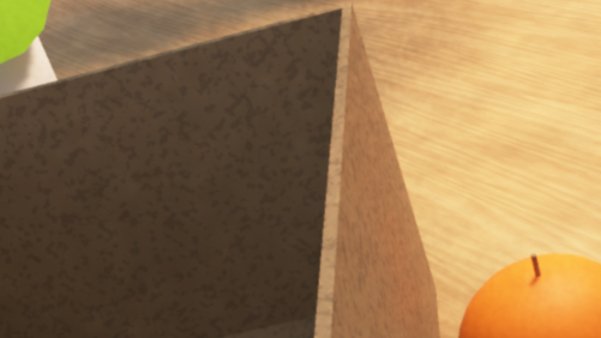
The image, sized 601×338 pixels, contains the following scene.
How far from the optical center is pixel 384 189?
485mm

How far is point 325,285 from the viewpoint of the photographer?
1.034ft

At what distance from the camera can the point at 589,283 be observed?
44.2cm

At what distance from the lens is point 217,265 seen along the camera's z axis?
60.3 cm

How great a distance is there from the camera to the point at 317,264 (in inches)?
23.60

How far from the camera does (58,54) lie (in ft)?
4.065

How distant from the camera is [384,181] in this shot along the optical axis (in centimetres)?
49.2

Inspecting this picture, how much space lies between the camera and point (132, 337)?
2.062 ft

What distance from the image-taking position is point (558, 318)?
1.414 ft
